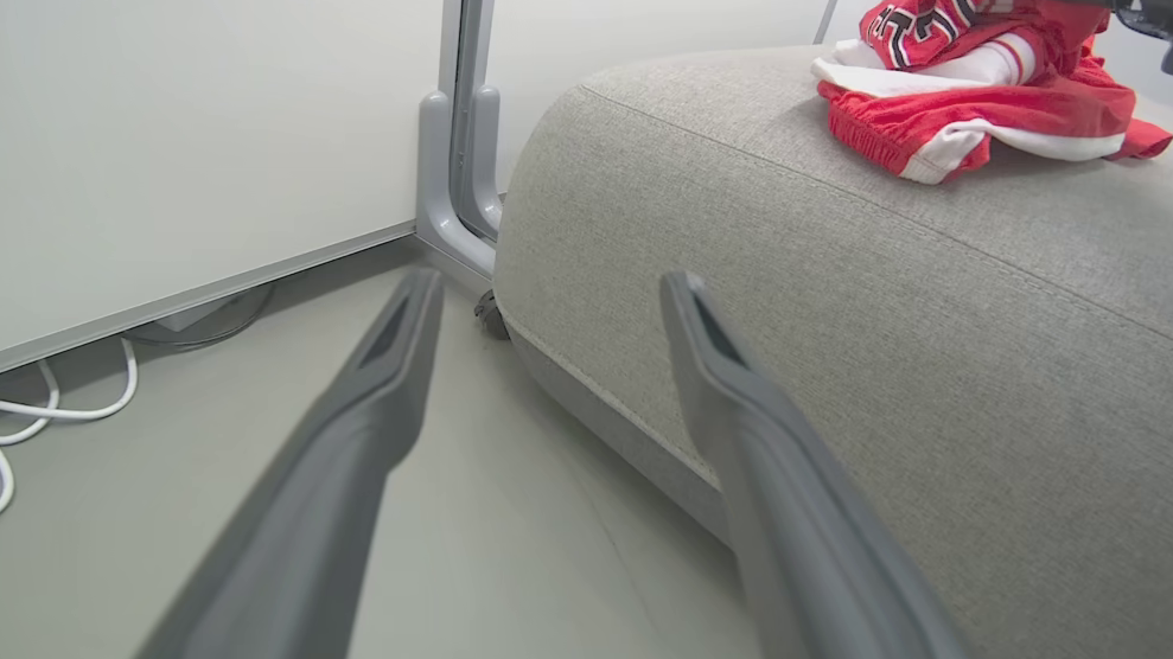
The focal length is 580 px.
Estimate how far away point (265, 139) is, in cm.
52.9
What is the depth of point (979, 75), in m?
0.32
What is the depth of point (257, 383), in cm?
55.7
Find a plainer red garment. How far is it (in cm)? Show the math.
Location: (980, 70)
Edges: (817, 73), (1091, 40)
Apparent size = sqrt((1091 - 817)**2 + (73 - 40)**2) = 276 px
Physical size ~ 15.5 cm
Distance = focal length * physical size / apparent size = 580 * 15.5 / 276 = 32.6 cm
